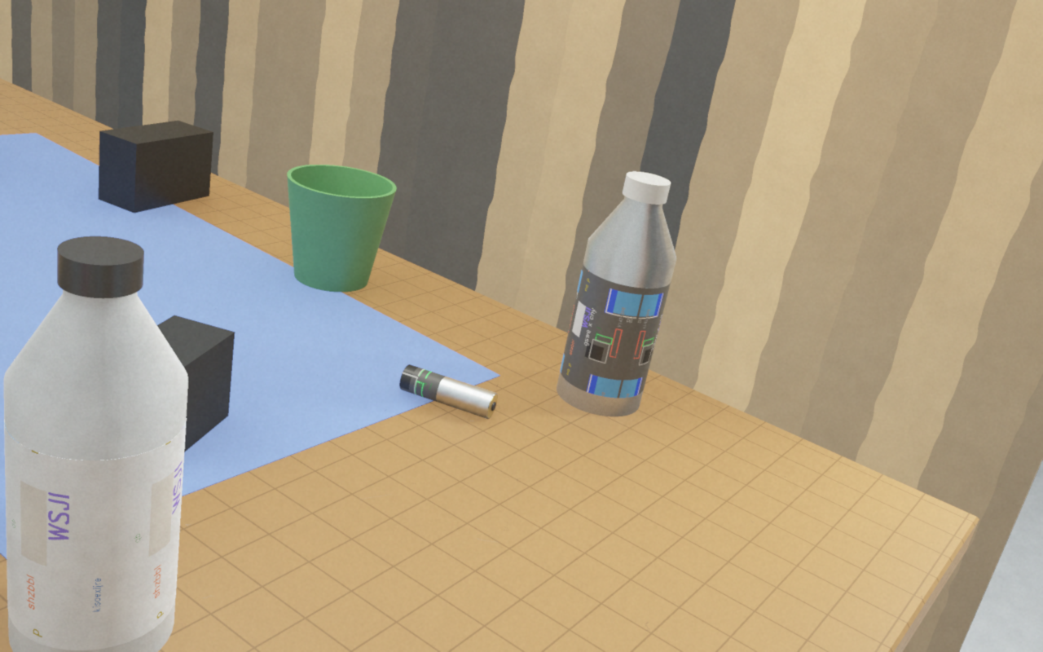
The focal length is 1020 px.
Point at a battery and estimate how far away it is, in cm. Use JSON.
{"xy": [448, 391], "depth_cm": 67.8}
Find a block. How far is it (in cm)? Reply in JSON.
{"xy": [154, 165], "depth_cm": 92.0}
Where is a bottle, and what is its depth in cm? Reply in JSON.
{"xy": [94, 464], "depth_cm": 37.8}
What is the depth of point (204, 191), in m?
0.99
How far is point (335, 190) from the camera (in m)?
0.87
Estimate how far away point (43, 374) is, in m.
0.37
